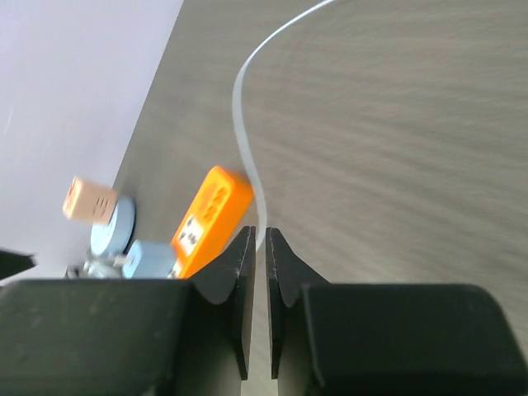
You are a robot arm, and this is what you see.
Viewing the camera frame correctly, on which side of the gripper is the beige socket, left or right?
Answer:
left
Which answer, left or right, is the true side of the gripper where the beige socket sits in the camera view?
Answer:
left
